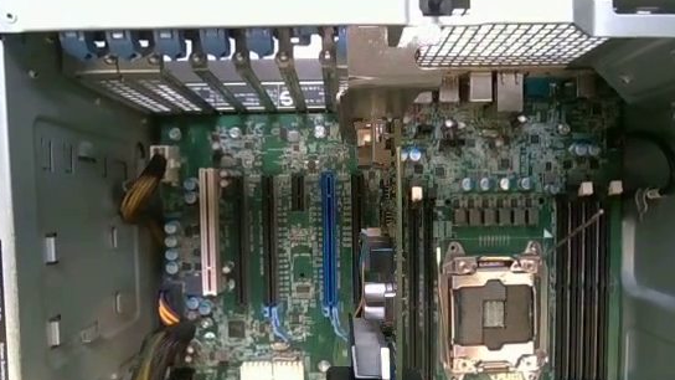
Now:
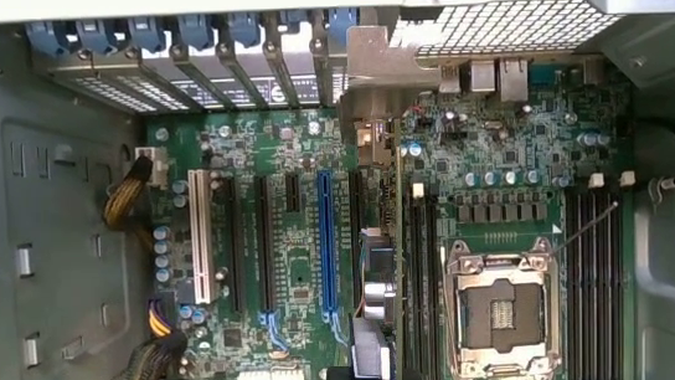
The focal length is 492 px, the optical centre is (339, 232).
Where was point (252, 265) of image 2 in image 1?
[257, 260]
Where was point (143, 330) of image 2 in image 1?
[152, 319]
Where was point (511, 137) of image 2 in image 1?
[507, 145]
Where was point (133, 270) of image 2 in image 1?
[144, 261]
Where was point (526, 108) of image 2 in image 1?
[521, 118]
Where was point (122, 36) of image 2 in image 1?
[146, 43]
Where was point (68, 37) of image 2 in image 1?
[97, 43]
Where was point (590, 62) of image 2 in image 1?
[582, 77]
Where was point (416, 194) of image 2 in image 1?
[415, 197]
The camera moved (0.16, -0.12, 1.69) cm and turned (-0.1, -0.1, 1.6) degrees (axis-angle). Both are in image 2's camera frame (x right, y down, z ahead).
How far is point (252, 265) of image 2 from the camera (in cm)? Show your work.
In image 1: (257, 260)
Lens distortion: small
Corrected for the turn = (257, 260) rotated by (0.1, 0.1, -1.6) degrees = (259, 261)
Disparity in x = 259 - 252 = 7 px, too small to triangulate
Estimated depth ≈ 32.5 cm
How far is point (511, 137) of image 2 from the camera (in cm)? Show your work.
In image 1: (507, 145)
Lens distortion: small
Corrected for the turn = (507, 145) rotated by (0.1, 0.1, -1.6) degrees = (506, 139)
Disparity in x = 506 - 511 = -5 px, too small to triangulate
Estimated depth ≈ 32.1 cm
